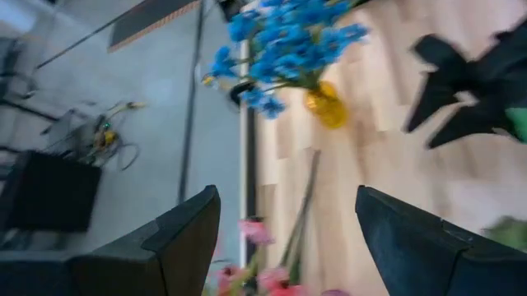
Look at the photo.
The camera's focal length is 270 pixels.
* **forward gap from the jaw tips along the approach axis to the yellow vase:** 16 in
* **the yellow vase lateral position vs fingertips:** right 4 in
